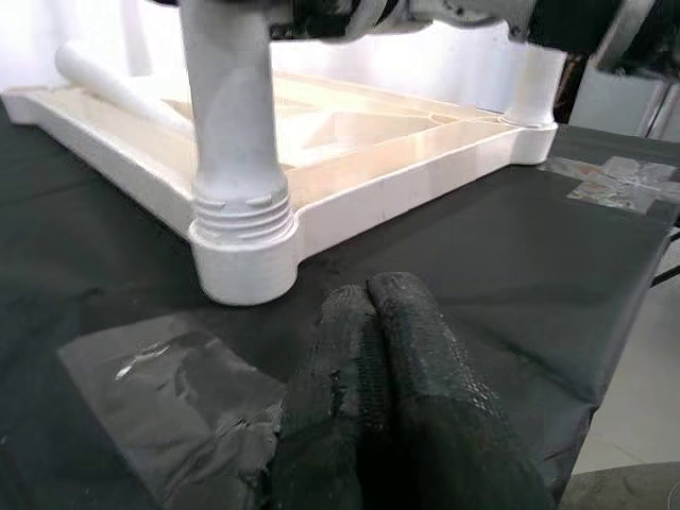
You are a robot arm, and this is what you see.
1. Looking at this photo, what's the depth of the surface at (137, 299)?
That's 23.2 cm.
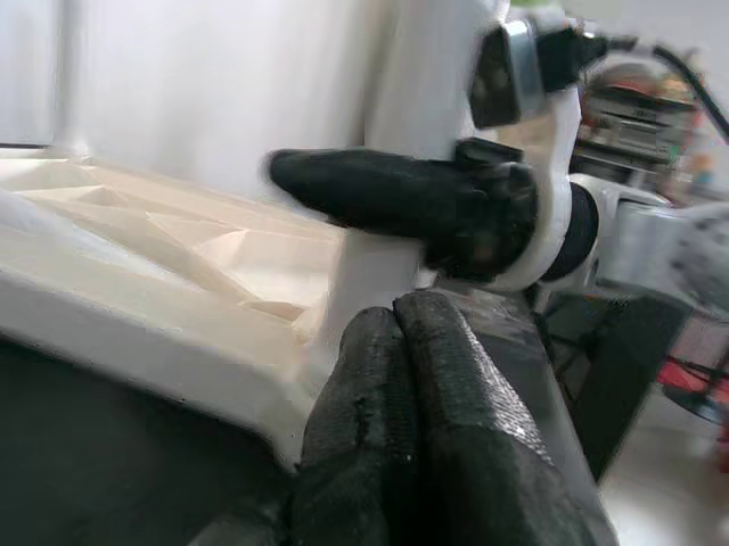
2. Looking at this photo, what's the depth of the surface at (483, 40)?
That's 18.6 cm.
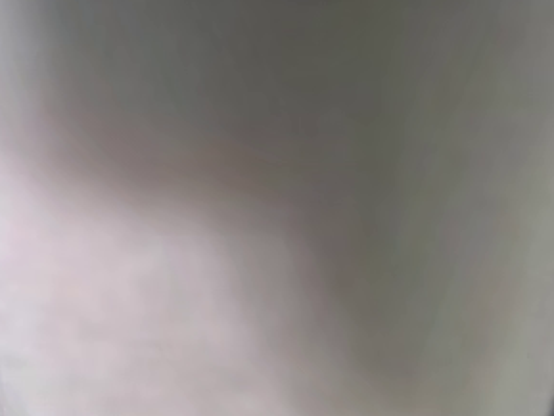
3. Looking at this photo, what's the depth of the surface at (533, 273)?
That's 5.4 cm.
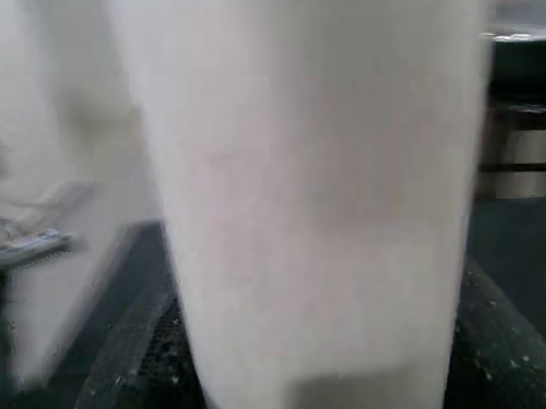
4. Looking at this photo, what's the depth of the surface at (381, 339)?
That's 5.3 cm.
